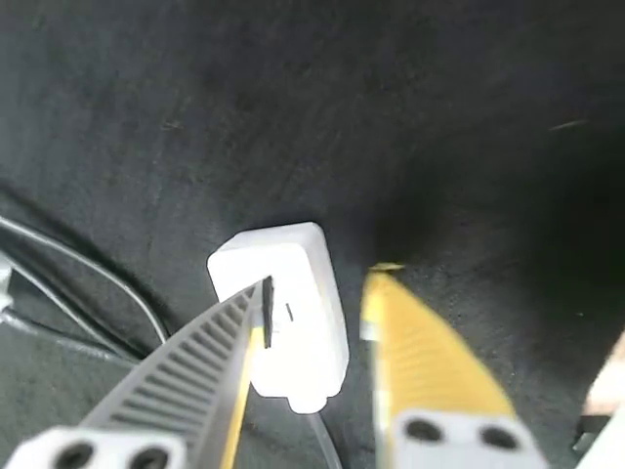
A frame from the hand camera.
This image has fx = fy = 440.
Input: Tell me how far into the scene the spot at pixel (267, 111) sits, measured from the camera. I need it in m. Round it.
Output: ~0.12 metres
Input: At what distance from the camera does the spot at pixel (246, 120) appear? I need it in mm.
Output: ~120 millimetres
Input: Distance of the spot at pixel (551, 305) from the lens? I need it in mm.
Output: ~118 millimetres
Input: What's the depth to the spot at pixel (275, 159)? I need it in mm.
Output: ~122 millimetres
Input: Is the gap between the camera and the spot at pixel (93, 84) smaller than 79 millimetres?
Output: nope
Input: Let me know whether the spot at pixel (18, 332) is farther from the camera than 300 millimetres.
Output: nope
